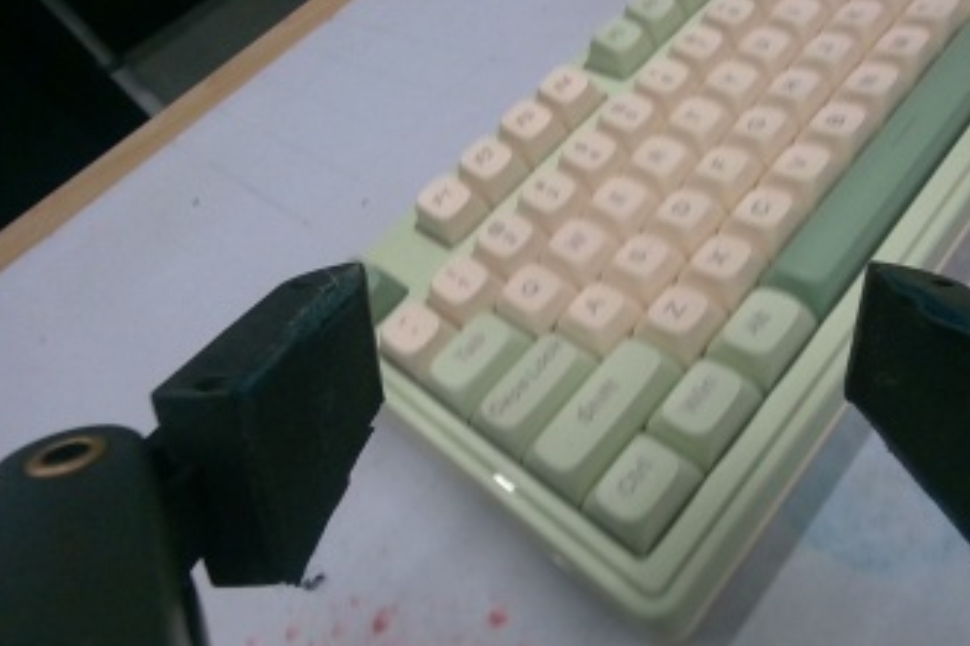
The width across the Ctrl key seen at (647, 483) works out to 1.6 centimeters.
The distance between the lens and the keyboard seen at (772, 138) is 18.0 centimeters.
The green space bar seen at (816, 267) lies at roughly 15.3 centimeters from the camera.
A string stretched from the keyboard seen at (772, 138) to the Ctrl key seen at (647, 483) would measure 10.7 centimeters.
